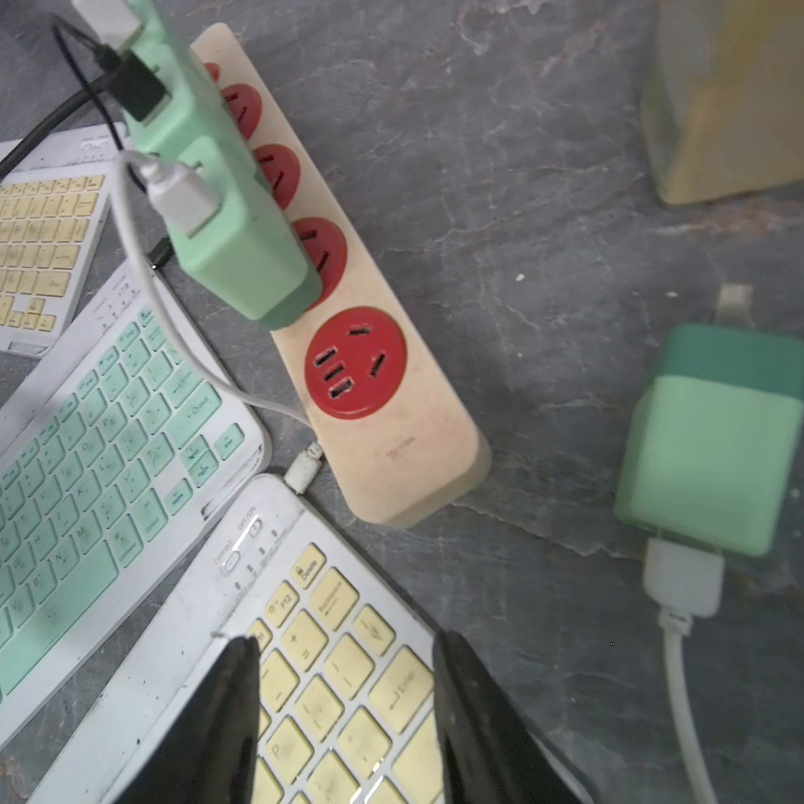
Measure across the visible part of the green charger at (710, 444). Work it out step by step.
Physical span ≈ 4.5 cm
Opposite edges: (687, 539), (740, 329)
Span in the image = √((740 − 687)² + (539 − 329)²) = 217 px
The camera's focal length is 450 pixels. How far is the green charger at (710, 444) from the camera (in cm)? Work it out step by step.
Distance from the camera = focal length × physical span ÷ span in the image = 450 × 4.5 ÷ 217 = 9.3 cm
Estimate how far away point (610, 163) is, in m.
0.162
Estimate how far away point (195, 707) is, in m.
0.072
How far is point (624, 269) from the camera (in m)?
0.151
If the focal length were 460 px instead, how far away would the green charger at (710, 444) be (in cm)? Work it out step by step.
Distance from the camera = focal length × physical span ÷ span in the image = 460 × 4.5 ÷ 217 = 9.5 cm
